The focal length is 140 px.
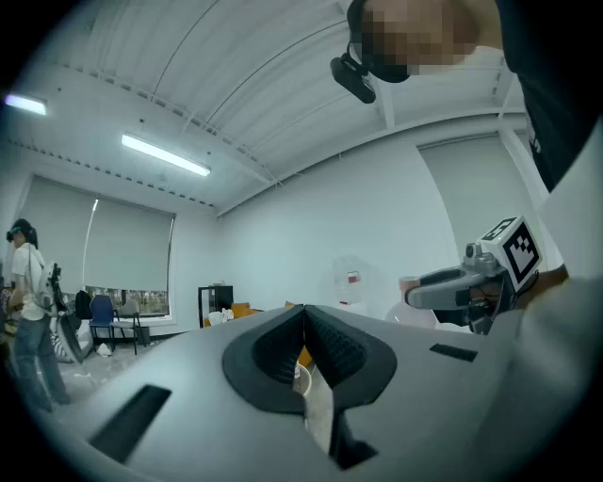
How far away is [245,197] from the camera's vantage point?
2719mm

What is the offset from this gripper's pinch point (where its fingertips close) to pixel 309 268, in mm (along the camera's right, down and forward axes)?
(88, 365, 1771)

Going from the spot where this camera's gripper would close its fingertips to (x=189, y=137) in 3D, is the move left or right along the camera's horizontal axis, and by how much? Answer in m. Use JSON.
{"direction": "left", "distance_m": 1.345}

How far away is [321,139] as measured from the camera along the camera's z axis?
1794mm

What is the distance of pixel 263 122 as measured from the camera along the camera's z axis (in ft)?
4.76

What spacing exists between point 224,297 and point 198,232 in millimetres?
1702

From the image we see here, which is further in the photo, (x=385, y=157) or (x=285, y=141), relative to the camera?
(x=285, y=141)

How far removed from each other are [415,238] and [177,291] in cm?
412.7

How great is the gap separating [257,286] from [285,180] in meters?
1.96

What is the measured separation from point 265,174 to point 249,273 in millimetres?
1806

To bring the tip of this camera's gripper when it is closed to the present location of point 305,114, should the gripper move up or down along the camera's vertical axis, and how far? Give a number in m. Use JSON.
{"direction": "up", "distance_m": 1.540}

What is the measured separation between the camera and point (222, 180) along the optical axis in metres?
2.41

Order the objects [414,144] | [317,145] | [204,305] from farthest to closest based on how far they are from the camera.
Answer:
[204,305], [317,145], [414,144]

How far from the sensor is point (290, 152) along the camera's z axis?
2001mm

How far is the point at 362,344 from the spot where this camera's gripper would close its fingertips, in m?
0.06

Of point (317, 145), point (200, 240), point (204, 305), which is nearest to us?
point (317, 145)

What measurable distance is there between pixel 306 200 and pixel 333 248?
83.6 cm

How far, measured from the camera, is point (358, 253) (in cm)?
157.9

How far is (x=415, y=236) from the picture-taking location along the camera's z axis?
126.7 centimetres

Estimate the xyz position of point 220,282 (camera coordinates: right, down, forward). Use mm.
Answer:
(-1858, 1034, 2910)

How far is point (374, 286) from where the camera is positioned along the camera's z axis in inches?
55.58

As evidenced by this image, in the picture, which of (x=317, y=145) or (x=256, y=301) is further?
(x=256, y=301)

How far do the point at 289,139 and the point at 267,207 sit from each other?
1.24 metres

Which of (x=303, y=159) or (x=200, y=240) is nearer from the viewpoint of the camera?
(x=303, y=159)

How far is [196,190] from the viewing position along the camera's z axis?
2.54 meters

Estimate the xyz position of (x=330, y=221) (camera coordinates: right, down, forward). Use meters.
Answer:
(0.368, -0.213, 1.845)

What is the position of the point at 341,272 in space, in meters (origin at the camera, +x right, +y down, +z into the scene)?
(0.394, 0.351, 1.380)
